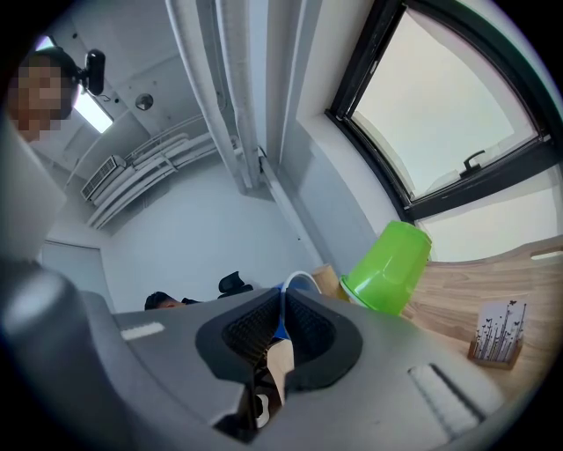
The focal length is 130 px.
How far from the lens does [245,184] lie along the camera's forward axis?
175.4 cm

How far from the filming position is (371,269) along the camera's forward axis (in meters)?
0.102

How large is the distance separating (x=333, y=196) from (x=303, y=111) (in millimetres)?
610

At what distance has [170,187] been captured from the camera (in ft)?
5.610

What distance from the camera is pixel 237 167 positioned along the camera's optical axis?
1.283 m

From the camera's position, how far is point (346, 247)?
1.019 m

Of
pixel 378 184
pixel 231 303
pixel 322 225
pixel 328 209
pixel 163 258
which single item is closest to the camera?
pixel 231 303

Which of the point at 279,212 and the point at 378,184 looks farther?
the point at 279,212

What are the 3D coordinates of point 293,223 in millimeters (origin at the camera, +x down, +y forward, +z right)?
(2, 1291, 92)

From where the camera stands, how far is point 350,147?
0.748m

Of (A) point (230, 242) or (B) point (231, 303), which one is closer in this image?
(B) point (231, 303)

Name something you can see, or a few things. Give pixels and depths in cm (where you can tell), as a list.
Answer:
- blue cup (281,329)
- green cup (389,269): 9.1 cm

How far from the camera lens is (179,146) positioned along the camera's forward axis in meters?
1.318

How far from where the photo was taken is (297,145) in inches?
37.46

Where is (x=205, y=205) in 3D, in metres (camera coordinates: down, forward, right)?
(-0.246, 1.705, -1.106)

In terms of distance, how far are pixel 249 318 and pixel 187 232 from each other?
2.012 metres

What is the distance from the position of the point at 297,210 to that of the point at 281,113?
0.975 meters

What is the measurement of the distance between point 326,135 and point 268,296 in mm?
957
